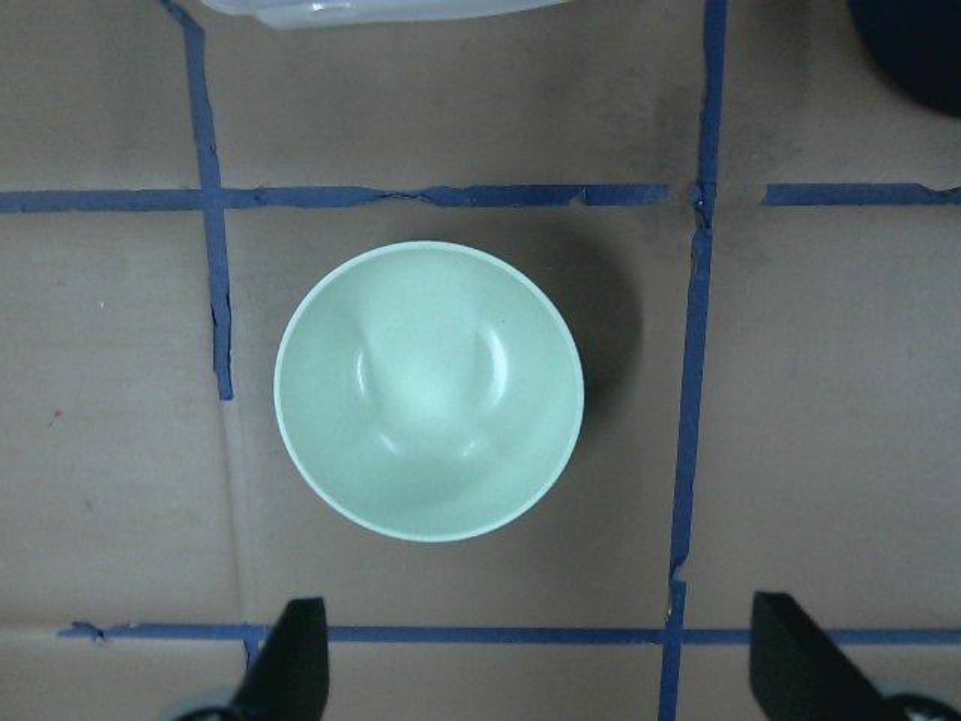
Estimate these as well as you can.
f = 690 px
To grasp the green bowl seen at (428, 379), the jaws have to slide left.
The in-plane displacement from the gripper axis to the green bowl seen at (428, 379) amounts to 41 millimetres to the left and 31 millimetres up.
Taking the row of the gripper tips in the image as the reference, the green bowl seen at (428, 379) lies above it.
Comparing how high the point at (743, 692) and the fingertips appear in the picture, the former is lower.
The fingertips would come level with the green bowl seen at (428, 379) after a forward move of 197 millimetres.
